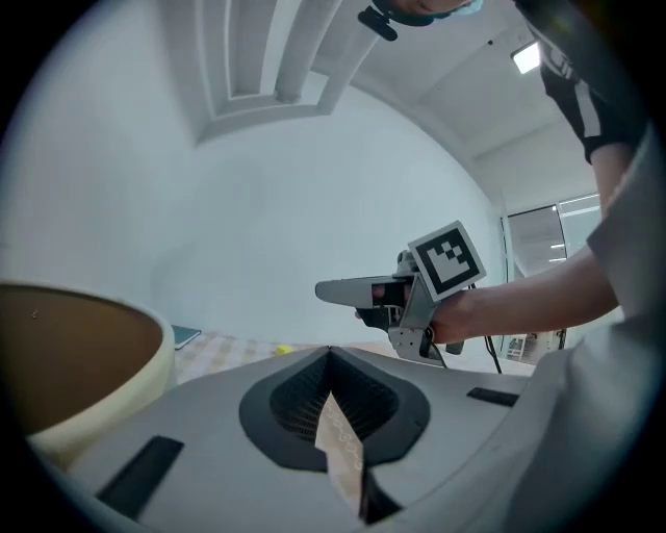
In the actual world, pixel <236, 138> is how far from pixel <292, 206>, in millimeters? ~413 mm.
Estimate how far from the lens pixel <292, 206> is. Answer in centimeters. ~56.5 cm.
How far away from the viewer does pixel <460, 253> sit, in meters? ~0.132 m.
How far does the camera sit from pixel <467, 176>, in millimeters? ~1356 mm.
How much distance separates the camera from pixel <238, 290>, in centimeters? ~47.0 cm.
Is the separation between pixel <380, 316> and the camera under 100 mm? No.
